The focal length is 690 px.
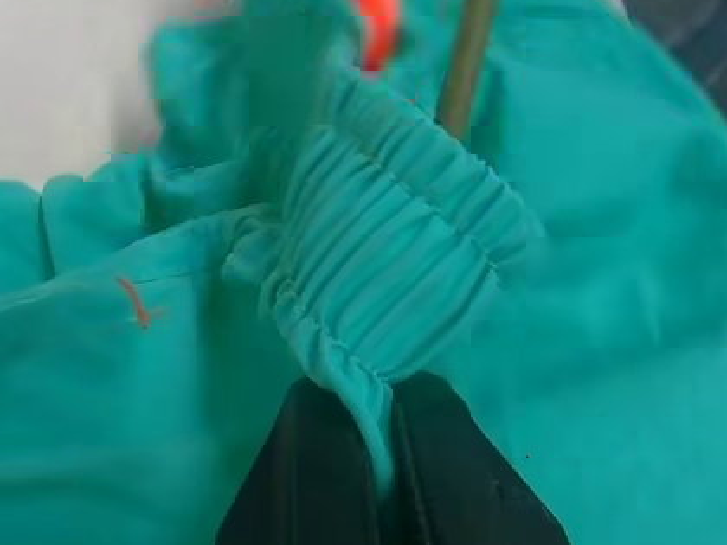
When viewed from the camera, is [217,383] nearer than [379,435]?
No

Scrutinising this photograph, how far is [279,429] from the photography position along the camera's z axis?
0.07 meters

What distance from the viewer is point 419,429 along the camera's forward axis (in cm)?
7.1

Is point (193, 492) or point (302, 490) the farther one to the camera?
point (193, 492)

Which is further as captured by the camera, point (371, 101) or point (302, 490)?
point (371, 101)

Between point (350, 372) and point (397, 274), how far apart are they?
0.01m

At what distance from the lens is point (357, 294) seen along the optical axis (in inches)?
3.14

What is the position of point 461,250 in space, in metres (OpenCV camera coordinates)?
(0.011, -0.003, 0.082)

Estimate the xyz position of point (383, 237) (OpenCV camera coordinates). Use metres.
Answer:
(0.002, -0.004, 0.082)

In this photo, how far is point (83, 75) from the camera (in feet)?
0.72

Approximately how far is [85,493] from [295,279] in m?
0.05

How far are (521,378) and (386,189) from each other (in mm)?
43

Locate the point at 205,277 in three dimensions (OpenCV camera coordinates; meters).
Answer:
(-0.026, 0.001, 0.112)

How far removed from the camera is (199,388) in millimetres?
102

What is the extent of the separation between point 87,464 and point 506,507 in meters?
0.06

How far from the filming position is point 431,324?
81mm

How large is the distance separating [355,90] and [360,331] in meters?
0.03

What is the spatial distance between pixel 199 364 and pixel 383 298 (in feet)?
0.13

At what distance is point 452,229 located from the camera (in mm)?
83

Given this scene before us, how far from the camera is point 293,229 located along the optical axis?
0.285 feet

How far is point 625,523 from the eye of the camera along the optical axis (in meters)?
0.10
